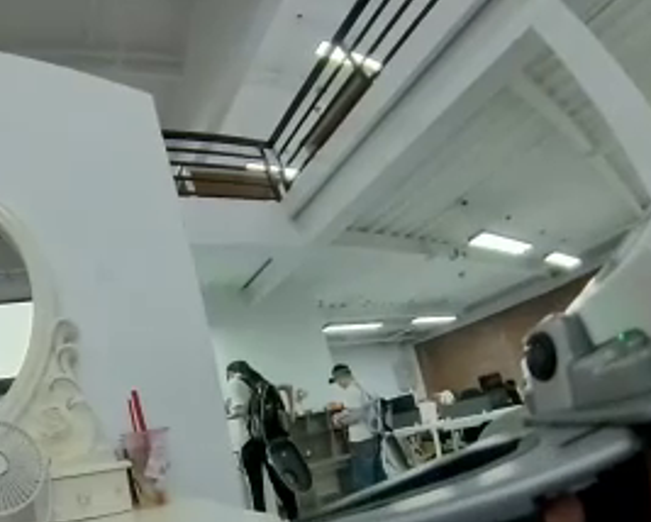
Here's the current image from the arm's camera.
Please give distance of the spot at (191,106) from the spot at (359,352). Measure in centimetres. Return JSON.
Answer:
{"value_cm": 412}
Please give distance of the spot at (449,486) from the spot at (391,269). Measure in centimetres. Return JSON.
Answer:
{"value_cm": 517}
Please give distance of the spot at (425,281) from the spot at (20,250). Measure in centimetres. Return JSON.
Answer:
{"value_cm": 568}
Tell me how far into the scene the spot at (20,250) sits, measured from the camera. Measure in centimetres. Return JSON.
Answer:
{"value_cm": 66}
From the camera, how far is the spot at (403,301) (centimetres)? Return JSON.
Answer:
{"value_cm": 621}
